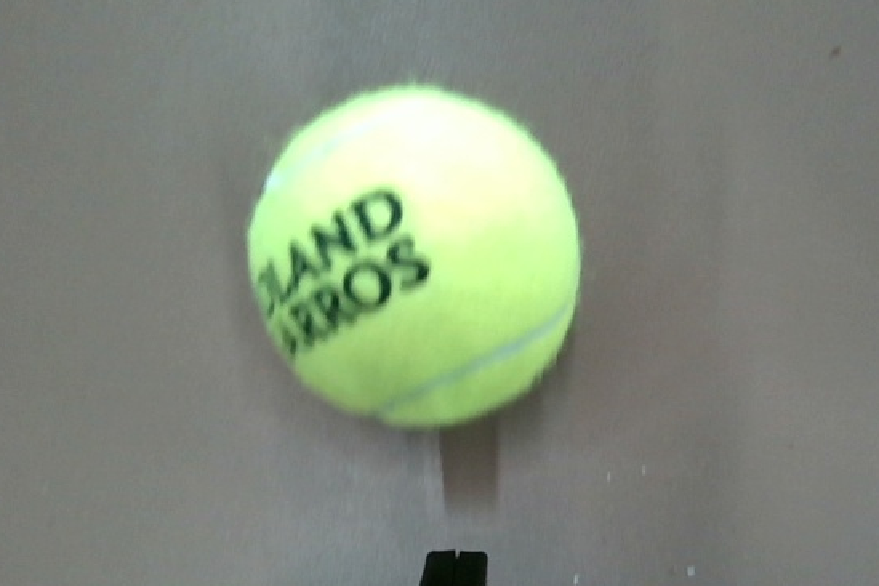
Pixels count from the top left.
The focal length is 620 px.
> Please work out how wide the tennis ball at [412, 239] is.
0.062 m.
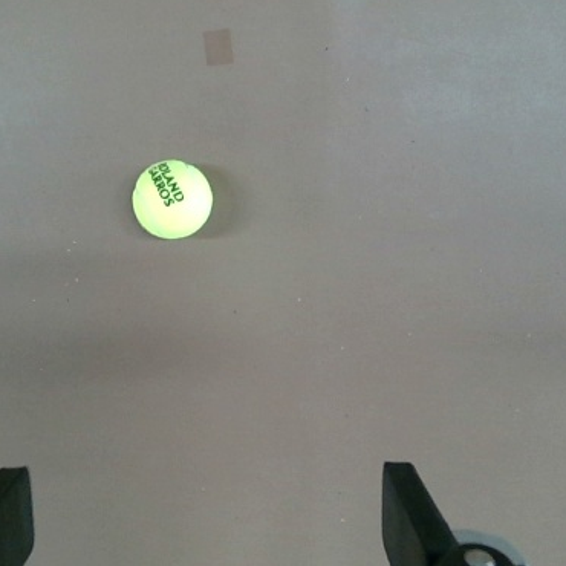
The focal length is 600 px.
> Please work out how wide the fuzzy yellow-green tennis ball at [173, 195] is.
0.065 m.
